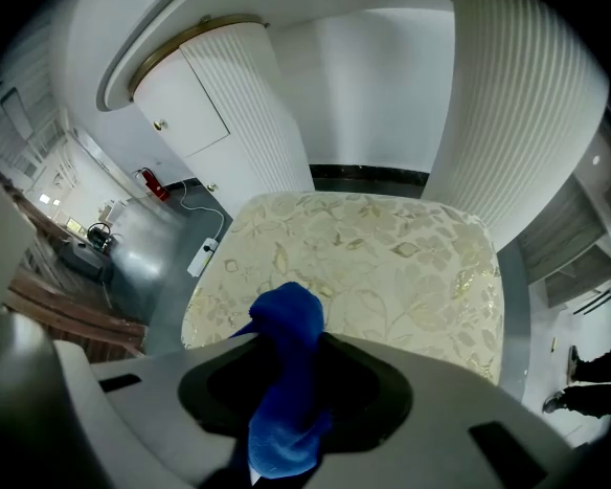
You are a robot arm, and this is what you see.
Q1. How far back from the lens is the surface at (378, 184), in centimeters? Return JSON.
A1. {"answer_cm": 76.3}

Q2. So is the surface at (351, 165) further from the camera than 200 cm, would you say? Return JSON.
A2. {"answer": false}

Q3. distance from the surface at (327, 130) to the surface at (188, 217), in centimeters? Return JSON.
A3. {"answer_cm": 112.6}

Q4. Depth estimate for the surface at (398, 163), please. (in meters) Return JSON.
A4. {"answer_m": 0.664}

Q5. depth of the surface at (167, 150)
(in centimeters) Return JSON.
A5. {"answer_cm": 92.4}

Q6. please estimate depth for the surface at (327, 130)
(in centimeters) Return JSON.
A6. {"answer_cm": 64.1}

